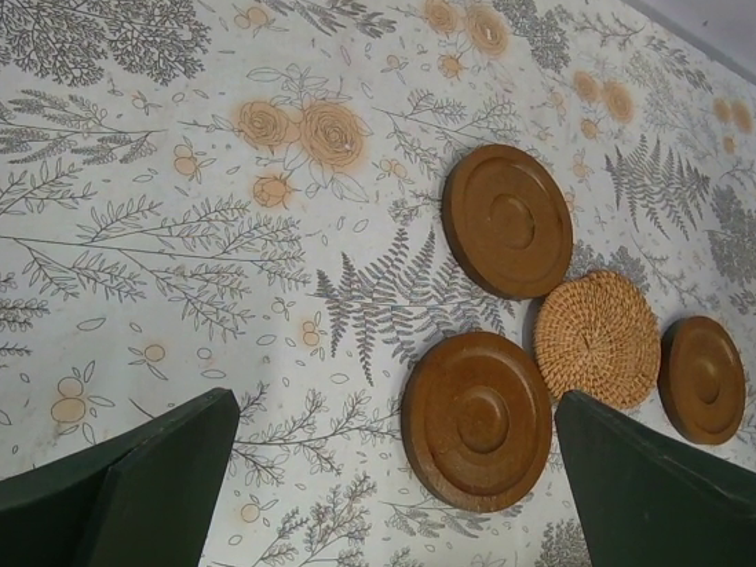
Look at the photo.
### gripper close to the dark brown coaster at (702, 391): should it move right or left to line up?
Right

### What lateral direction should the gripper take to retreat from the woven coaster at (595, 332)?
Left

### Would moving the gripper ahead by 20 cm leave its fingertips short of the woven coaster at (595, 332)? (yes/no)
No

